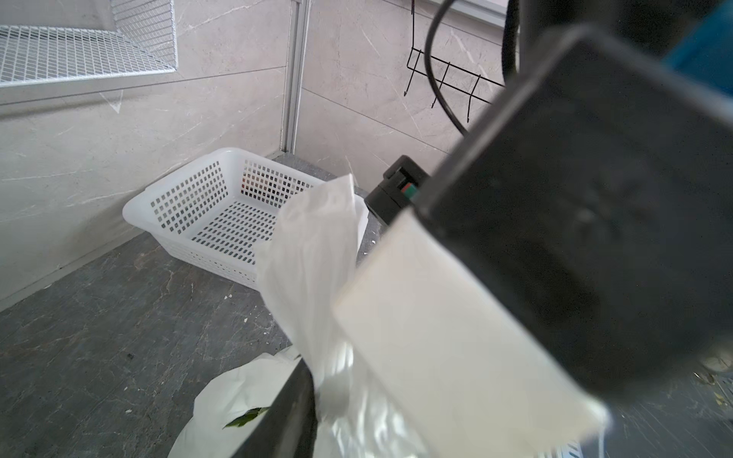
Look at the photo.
[INFO] the spot at [221, 328] z distance from camera: 15.7 inches.
[INFO] the spot at [262, 155] z-depth: 32.0 inches.
[INFO] camera depth of the spot at [123, 233]: 18.5 inches.
[INFO] measured depth of the spot at [308, 416]: 2.5 inches.
[INFO] estimated 3D distance, the spot at [123, 233] to the spot at [314, 409]: 23.3 inches.
[INFO] range to the spot at [68, 437]: 10.9 inches.
[INFO] d(the spot at [98, 71], the spot at [262, 155]): 21.3 inches.
[INFO] excess range of the spot at [98, 71] relative to the spot at [314, 409]: 8.2 inches.
